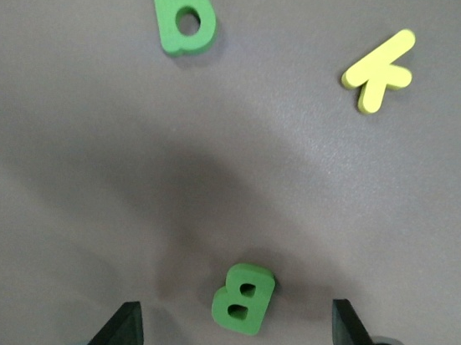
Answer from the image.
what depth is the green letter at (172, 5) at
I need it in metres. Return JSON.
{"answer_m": 0.133}

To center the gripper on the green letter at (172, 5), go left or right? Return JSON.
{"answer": "left"}

